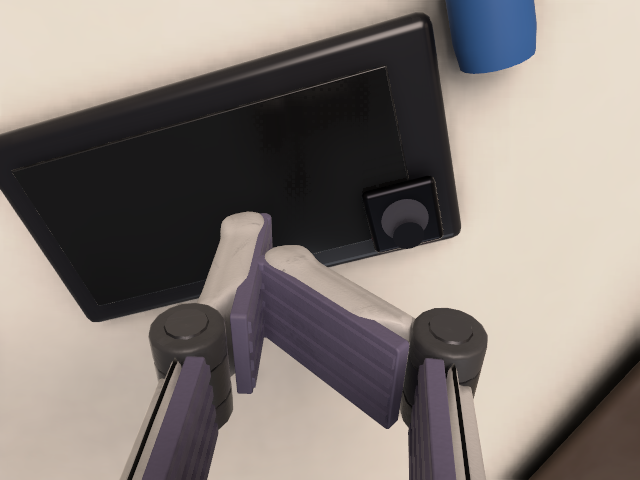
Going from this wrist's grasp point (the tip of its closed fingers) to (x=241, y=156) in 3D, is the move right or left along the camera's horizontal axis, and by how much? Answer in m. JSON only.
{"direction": "left", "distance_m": 0.024}

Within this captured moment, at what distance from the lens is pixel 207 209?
19.6 cm

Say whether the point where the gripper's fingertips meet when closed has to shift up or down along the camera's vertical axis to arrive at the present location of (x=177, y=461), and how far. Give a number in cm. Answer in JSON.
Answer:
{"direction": "down", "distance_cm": 2.4}

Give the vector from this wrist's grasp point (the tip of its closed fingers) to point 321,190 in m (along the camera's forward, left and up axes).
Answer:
(0.057, -0.005, 0.029)

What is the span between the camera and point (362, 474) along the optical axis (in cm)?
30.8

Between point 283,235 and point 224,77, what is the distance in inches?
2.51

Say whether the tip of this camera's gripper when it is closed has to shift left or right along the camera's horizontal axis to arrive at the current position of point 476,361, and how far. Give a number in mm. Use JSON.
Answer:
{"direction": "right", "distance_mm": 35}

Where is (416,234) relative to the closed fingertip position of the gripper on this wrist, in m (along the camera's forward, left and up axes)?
(0.060, -0.042, 0.013)

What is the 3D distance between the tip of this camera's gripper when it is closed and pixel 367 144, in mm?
69

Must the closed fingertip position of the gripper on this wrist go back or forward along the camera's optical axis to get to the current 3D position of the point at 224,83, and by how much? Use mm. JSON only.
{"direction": "forward", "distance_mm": 38}

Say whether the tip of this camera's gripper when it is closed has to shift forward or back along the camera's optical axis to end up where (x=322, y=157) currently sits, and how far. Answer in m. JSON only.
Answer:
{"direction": "forward", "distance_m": 0.050}

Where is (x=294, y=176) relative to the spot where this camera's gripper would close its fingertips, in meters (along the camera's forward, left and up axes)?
(0.054, 0.005, 0.034)

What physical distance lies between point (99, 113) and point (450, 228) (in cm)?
13.9

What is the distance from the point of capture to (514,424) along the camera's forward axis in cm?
28.7

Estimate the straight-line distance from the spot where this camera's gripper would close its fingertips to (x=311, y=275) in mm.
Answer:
20

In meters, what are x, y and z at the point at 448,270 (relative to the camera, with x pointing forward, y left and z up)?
(0.230, -0.058, -0.014)

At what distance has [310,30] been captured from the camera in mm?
175

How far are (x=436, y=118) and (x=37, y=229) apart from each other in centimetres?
15.9

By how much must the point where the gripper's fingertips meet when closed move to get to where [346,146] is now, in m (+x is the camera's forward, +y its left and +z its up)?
(0.048, -0.014, 0.044)

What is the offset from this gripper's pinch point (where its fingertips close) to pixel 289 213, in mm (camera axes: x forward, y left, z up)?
(62, 7, 21)
